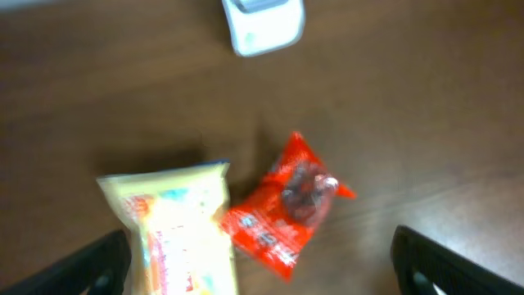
Q1. To place the orange-and-white packet at (166,203) at the red packet at (270,224), which direction across the image would it travel, left or right?
A1. right

Q2. Moving the gripper 26 cm ahead, are its fingertips carried past the orange-and-white packet at (166,203)?
A2. yes

Q3. If we drive the gripper forward 7 cm, do the fingertips go past the point where they'd be even with the red packet at (270,224)?
A3. no

